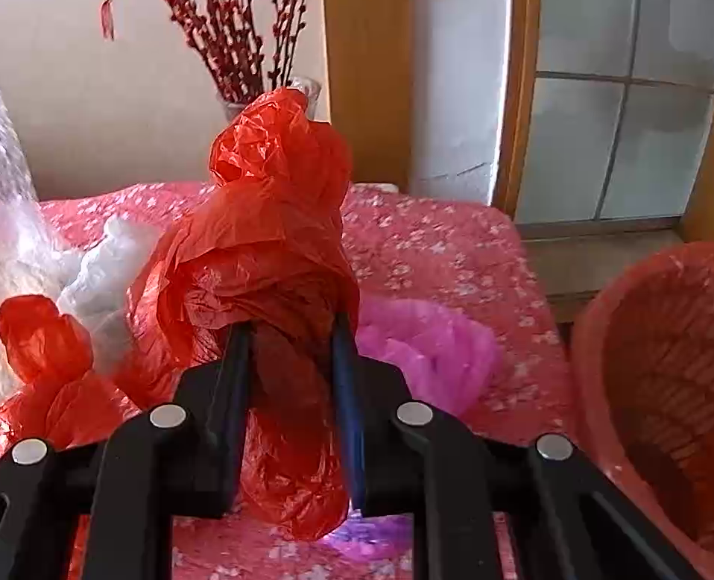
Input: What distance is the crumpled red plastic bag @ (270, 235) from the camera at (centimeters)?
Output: 11.8 cm
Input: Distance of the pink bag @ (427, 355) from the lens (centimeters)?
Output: 22.8 cm
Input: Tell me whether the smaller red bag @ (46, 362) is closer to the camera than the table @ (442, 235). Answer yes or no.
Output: yes
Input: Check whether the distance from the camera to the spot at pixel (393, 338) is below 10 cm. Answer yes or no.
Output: no
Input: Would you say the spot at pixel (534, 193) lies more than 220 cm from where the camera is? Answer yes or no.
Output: no
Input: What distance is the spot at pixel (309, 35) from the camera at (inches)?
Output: 29.4 in
